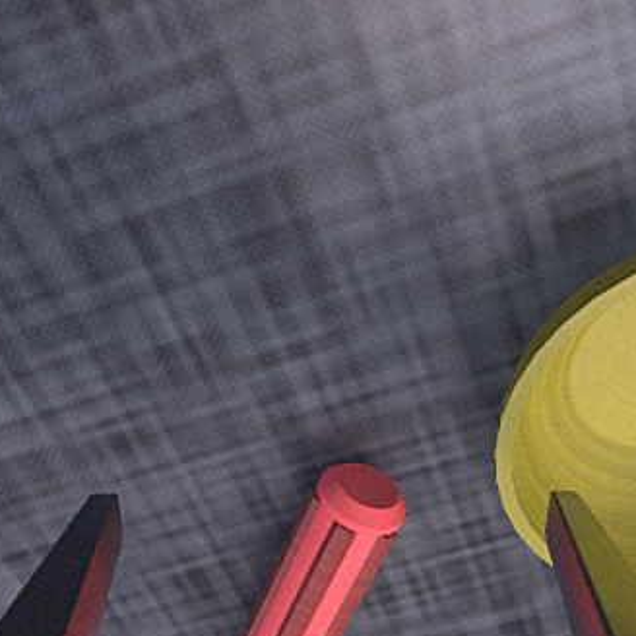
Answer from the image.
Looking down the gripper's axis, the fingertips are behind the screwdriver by 3.2 cm.
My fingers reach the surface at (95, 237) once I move 4.7 cm left, 3.1 cm up and 4.9 cm forward.
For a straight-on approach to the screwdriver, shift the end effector 0.4 cm left and 4.4 cm down.
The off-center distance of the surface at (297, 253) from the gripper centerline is 0.7 cm left.
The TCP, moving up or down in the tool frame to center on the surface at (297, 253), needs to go 2.7 cm up.
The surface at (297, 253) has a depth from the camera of 19.1 cm.
